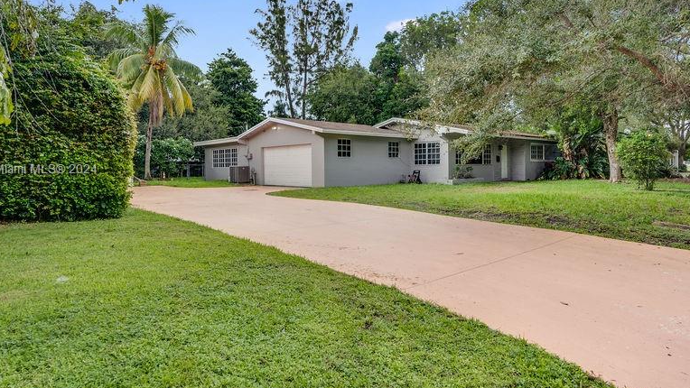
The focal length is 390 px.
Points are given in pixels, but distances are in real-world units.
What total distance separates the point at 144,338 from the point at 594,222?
700 cm

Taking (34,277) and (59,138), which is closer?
(34,277)

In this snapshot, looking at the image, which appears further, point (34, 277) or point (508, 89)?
point (508, 89)

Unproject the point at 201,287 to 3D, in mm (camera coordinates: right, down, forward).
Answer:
(-1263, 825, 3680)

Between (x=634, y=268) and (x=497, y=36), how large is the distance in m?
5.26

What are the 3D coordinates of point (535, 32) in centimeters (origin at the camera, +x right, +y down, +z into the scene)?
(296, -251, 577)

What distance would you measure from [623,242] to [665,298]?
2398 millimetres

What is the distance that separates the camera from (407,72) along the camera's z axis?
83.3 ft

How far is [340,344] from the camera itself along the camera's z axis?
8.55 ft

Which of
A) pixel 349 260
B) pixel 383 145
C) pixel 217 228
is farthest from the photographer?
pixel 383 145

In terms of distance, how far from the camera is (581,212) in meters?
7.73

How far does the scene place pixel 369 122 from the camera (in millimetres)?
26485

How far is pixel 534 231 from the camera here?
6232 millimetres

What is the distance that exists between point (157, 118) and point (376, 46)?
61.1 feet

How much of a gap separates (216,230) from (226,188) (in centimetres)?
1040

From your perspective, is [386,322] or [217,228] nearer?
[386,322]

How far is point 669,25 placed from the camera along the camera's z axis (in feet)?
16.8

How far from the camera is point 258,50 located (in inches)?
1238

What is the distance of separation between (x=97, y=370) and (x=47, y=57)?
6.40 meters

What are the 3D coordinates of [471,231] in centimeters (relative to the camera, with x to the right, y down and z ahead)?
(211, 61, 638)

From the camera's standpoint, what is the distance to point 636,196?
392 inches

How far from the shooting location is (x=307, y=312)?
10.2 feet

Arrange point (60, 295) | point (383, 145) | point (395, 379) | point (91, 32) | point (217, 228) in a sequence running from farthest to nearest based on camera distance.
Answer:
point (383, 145) → point (217, 228) → point (91, 32) → point (60, 295) → point (395, 379)
